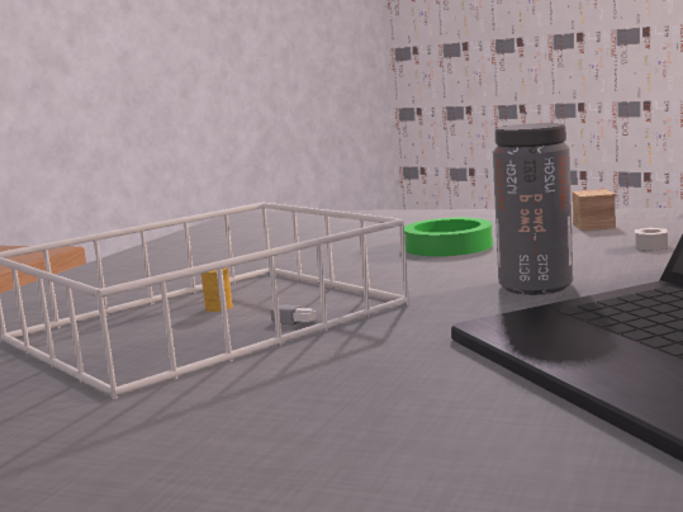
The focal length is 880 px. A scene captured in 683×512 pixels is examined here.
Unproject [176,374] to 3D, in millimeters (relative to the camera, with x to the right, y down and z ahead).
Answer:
(-116, 84, 629)

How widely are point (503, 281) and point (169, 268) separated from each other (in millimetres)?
406

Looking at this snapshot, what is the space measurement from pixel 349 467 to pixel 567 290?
0.366 meters

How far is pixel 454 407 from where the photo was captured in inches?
20.98

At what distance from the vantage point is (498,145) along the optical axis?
75.4 cm

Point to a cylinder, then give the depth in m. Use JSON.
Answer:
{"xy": [213, 290], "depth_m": 0.794}

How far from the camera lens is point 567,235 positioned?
2.474 feet

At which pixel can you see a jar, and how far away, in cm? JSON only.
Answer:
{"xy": [532, 208], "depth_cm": 73.9}

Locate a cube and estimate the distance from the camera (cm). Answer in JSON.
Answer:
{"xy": [594, 209], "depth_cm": 100.4}

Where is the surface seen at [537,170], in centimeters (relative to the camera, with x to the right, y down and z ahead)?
(16.5, -7.2, 73.2)

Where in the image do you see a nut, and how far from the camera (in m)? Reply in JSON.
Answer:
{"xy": [650, 238], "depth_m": 0.883}

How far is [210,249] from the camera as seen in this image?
1089 millimetres

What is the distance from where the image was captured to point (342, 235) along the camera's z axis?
0.711 meters

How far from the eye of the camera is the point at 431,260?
0.927 meters

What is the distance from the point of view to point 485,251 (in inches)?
37.29

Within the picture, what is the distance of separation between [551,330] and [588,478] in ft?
0.673

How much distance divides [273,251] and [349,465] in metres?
0.238

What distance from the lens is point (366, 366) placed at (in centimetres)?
61.9
